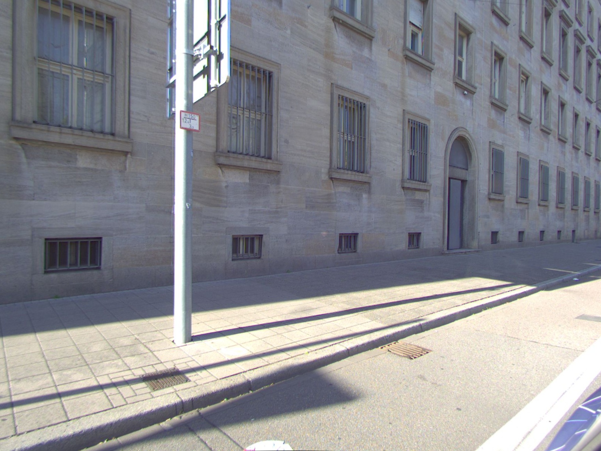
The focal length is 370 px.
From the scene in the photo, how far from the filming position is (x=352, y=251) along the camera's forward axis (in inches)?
410

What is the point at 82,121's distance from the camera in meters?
5.94

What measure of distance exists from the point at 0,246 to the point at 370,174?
336 inches

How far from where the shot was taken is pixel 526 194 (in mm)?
19088

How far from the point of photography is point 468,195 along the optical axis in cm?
1571

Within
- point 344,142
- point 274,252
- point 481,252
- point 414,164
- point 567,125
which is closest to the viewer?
point 274,252

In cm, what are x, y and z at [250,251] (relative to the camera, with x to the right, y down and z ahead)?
(-113, 56, 837)

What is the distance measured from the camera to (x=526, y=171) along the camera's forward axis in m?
19.1

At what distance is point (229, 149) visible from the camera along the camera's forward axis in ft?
25.4

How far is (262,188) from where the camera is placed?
8.37 m

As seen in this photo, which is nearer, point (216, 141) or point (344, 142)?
point (216, 141)

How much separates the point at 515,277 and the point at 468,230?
6.55 metres

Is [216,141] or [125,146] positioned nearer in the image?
[125,146]

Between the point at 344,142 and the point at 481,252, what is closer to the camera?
the point at 344,142

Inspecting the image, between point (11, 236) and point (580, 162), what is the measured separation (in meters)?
31.6

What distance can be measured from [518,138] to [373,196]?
11.8 m

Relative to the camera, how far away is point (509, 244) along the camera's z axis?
58.6 ft

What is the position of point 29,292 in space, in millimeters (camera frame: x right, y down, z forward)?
(-4076, 972, 5512)

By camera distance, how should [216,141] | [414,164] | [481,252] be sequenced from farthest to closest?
[481,252]
[414,164]
[216,141]

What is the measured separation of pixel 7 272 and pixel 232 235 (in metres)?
3.82

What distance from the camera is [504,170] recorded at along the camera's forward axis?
1722 cm

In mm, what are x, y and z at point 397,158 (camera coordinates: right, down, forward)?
(3073, -2034, 11817)

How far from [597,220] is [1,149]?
1440 inches
